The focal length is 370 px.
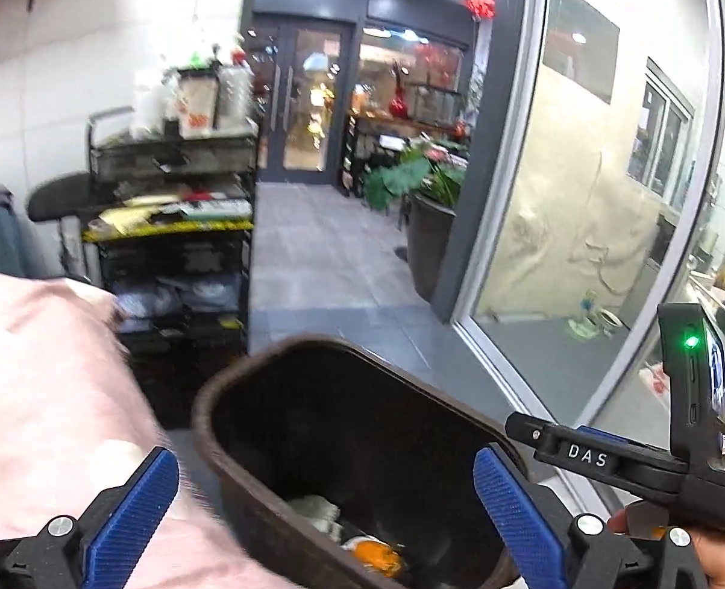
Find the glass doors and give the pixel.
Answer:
[308,103]

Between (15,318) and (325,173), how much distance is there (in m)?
4.342

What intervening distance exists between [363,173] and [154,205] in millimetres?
3764

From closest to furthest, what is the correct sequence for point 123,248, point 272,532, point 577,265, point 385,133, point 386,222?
point 272,532 → point 123,248 → point 577,265 → point 386,222 → point 385,133

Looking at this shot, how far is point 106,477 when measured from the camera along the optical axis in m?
0.157

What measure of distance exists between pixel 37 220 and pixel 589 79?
2211mm

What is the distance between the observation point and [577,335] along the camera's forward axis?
1.803 meters

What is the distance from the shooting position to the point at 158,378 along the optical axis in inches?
33.07

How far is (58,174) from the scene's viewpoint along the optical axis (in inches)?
34.34

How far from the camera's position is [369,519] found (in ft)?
1.588

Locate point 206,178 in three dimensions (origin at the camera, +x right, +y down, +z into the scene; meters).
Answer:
(-0.318, -0.251, 0.702)

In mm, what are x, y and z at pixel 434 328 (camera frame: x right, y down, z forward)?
(340, 157, 1728)

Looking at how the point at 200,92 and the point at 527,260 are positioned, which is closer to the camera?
the point at 200,92

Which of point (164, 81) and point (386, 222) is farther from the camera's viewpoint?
point (386, 222)

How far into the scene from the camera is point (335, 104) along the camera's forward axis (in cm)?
387.7

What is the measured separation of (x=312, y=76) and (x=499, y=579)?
4477mm

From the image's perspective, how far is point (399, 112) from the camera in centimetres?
399.1

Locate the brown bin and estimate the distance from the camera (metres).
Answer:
(230, 398), 0.323 metres

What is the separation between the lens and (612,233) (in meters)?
1.780
